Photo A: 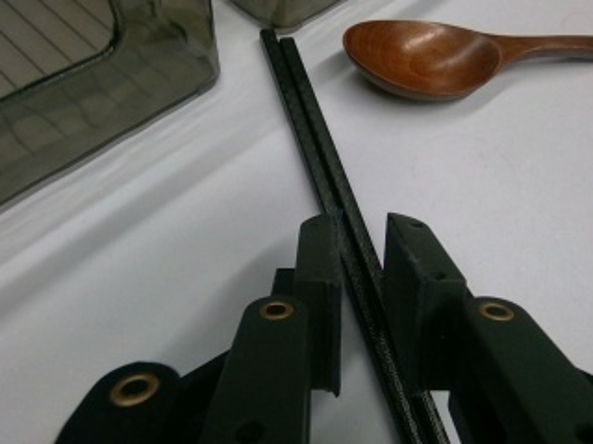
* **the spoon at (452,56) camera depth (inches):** 6
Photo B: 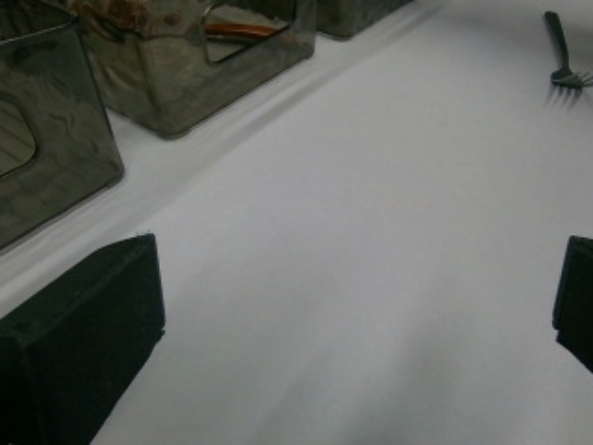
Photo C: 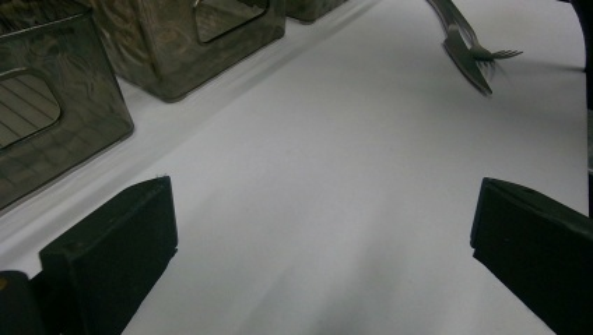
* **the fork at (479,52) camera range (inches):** 12
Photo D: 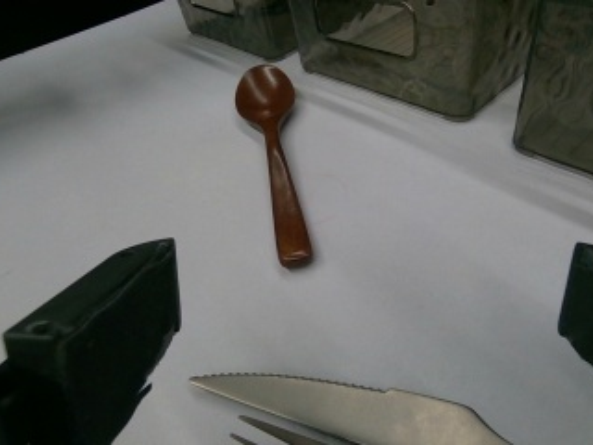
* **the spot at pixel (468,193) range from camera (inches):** 7
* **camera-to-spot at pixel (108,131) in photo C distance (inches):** 7
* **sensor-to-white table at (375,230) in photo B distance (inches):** 8
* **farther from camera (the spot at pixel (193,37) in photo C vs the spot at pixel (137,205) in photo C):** spot at pixel (193,37) in photo C
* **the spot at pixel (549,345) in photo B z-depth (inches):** 6
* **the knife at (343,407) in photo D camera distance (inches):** 5
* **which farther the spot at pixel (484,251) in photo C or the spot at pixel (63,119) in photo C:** spot at pixel (63,119) in photo C
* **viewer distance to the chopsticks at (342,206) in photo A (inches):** 5
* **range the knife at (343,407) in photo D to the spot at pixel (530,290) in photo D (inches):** 3
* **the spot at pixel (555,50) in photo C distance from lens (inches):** 13
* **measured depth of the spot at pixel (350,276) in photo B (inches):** 7
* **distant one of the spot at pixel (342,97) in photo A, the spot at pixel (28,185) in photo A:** spot at pixel (342,97) in photo A
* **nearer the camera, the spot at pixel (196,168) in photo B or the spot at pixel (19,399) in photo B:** spot at pixel (19,399) in photo B
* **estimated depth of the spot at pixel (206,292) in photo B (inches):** 7
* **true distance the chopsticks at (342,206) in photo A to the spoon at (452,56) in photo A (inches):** 3
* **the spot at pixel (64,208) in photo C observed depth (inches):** 6
